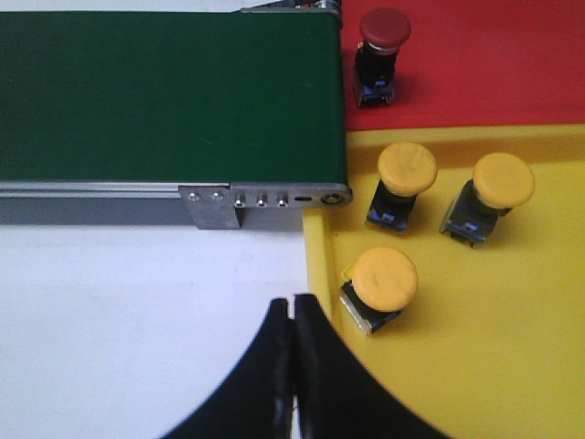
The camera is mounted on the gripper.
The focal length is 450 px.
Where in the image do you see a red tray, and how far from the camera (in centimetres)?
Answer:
<512, 74>, 41.5 centimeters
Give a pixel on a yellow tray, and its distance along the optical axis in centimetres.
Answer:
<512, 347>, 31.3 centimeters
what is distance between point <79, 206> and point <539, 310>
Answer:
Roughly 35.7 centimeters.
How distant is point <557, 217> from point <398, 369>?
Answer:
Roughly 17.7 centimeters.
